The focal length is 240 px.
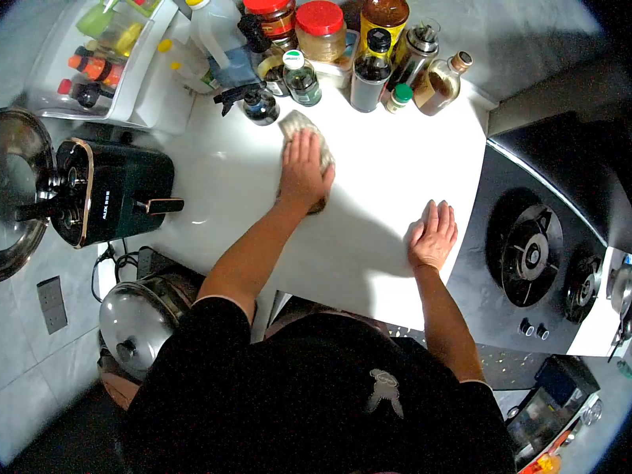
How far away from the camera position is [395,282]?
1.773 ft

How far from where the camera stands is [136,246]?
1.845ft

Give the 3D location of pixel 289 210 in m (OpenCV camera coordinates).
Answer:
(-0.049, -0.049, 0.455)

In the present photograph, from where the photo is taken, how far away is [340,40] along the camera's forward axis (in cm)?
31.2

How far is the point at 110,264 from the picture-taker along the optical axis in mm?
568

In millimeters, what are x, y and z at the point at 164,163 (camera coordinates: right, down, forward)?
(-362, -181, 485)

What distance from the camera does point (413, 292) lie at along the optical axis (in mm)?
544

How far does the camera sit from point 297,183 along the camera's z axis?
1.542 feet

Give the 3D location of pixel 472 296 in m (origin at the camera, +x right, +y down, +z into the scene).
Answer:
(0.397, 0.146, 0.507)

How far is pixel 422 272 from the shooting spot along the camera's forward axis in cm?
43.4

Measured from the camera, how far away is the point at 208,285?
1.113 feet

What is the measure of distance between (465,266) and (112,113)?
803 mm

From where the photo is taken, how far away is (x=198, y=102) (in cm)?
48.0
